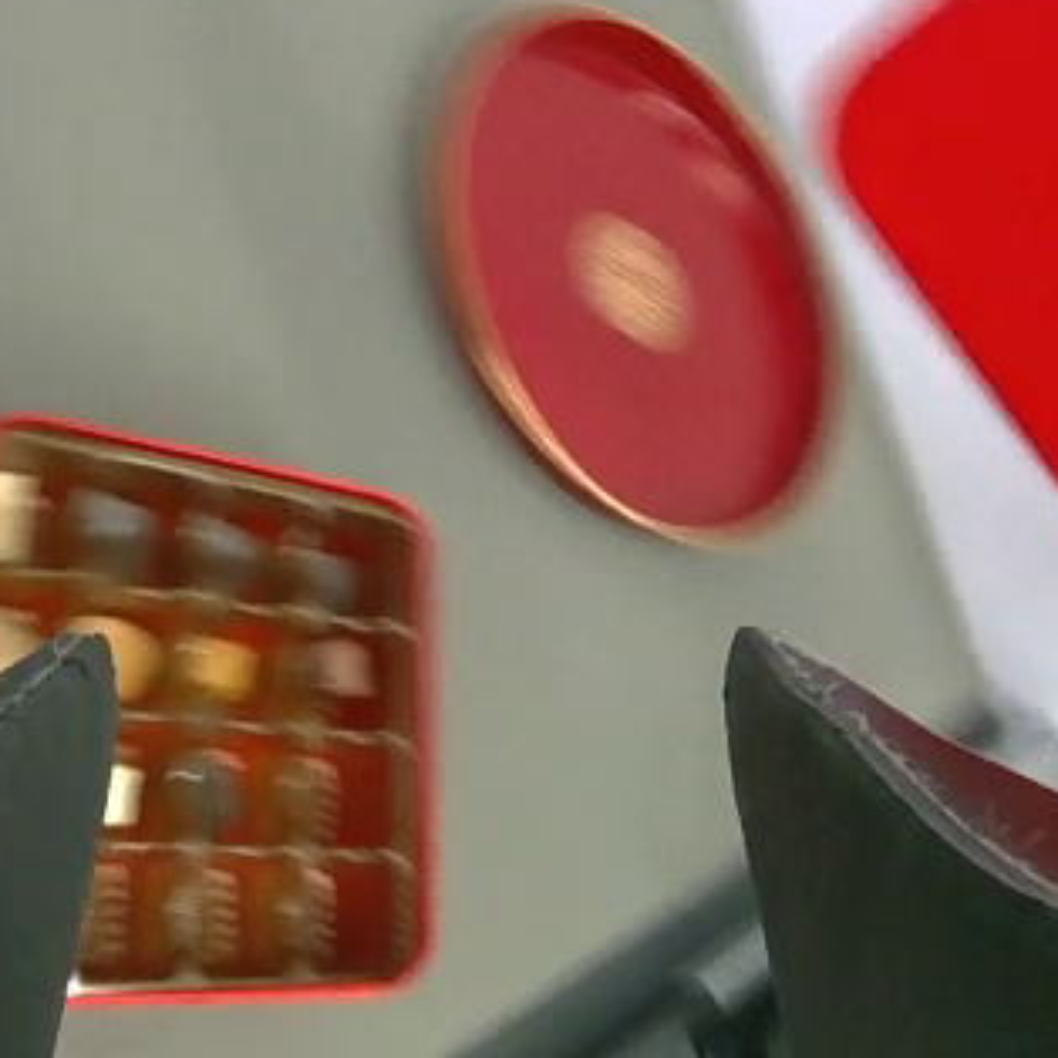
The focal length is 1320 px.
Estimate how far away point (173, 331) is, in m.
0.537
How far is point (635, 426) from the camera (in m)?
0.691
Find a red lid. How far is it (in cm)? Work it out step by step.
Location: (628, 257)
Endpoints: (533, 14), (728, 534)
Span in pixels = √((728 − 533)² + (534 − 14)²) = 555 px
Actual span ≈ 29.6 cm
Depth = focal length × actual span ÷ span in pixels = 1320 × 29.6 ÷ 555 = 70.4 cm
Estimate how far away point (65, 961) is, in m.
0.130
